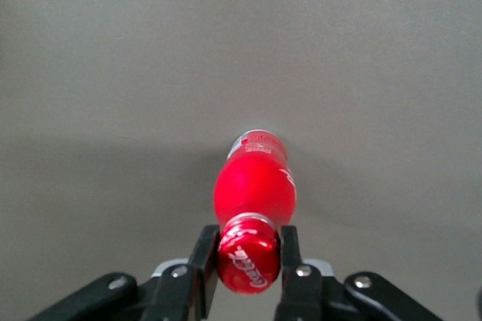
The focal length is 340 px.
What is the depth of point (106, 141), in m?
0.31
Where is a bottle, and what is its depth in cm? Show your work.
Pixel: (256, 188)
Edges: (215, 212), (293, 212)
Apparent size = 293 - 215 = 78 px
Actual size ~ 4.2 cm
Distance from the camera = focal length * actual size / apparent size = 340 * 4.2 / 78 = 18.3 cm
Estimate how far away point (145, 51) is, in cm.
29.9
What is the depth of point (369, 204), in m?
0.32
